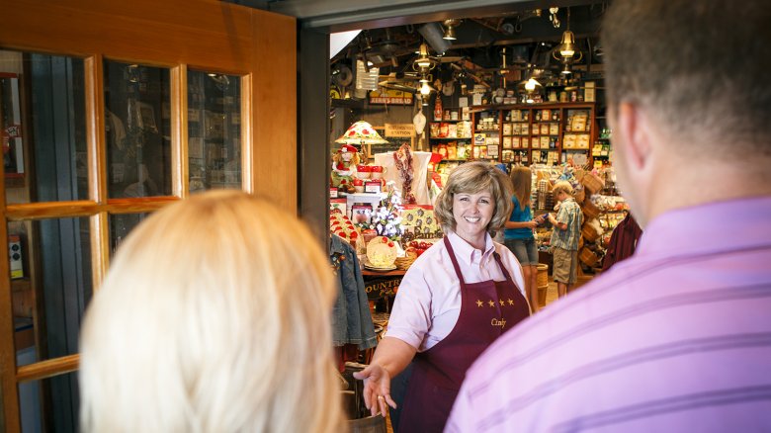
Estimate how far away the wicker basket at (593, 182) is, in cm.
782.4
